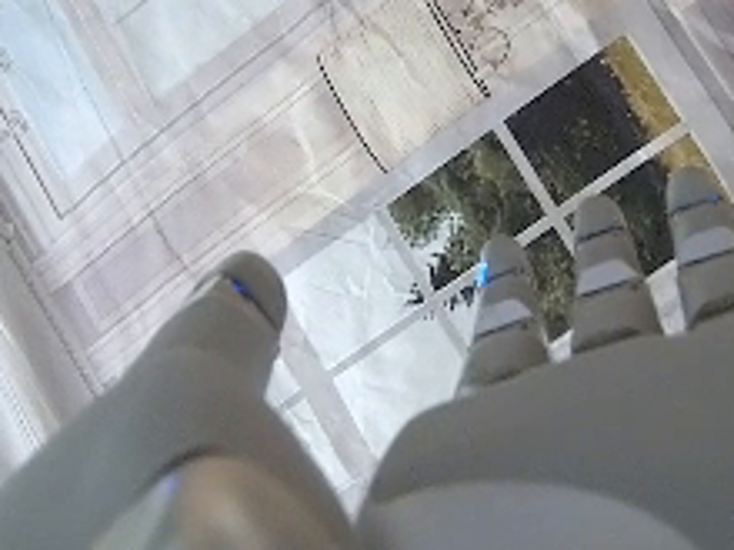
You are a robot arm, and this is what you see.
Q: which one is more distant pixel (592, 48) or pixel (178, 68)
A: Pixel (178, 68)
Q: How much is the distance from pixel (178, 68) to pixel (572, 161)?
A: 35.5 centimetres
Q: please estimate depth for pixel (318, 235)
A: 65.0 centimetres
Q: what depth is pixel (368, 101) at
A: 62.2 centimetres
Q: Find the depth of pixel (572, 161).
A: 58.8 centimetres
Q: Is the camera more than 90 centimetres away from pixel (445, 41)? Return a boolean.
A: False
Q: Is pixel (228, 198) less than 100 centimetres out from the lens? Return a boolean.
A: True
